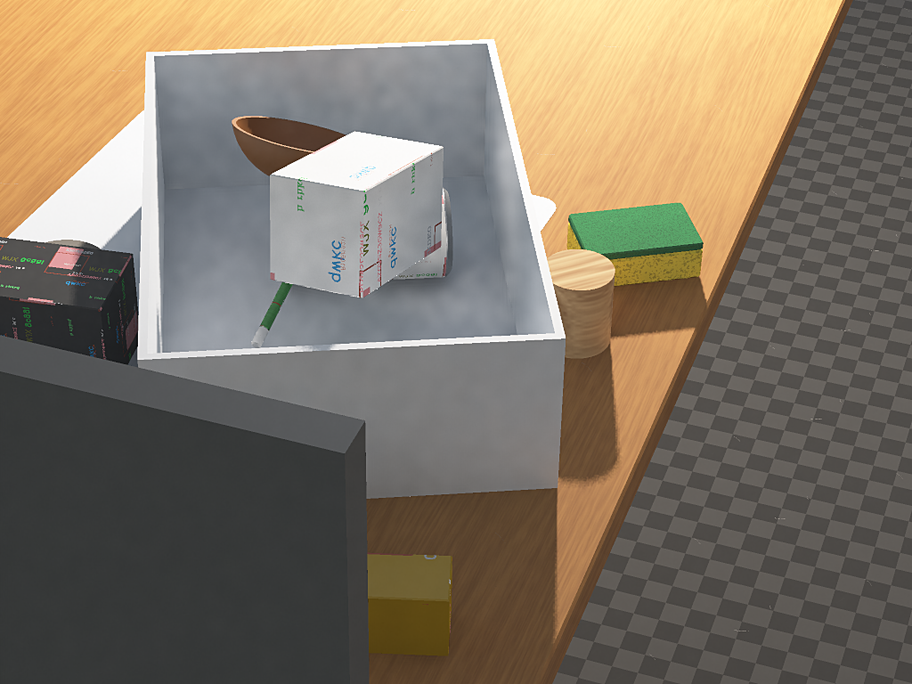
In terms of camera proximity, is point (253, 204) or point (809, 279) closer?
point (253, 204)

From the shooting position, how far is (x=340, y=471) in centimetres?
76.8

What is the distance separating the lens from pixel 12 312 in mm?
1426

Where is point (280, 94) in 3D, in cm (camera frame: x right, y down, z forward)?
(-13.3, -18.6, 162.2)

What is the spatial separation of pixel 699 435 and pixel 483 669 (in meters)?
1.275

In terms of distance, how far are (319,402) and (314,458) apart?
1.830 feet

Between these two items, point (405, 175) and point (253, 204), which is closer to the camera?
point (405, 175)

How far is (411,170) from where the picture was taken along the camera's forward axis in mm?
1428

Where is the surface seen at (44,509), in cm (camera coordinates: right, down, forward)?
(-15.9, 6.5, 83.4)

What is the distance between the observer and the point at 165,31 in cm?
187.2

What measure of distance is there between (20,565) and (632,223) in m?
0.804

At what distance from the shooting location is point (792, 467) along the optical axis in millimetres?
2456

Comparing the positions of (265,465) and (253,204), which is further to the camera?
(253,204)

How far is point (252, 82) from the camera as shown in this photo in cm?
161.3

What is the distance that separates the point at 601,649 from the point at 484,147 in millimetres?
733

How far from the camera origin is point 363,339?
1.508 metres

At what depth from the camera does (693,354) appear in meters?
1.534
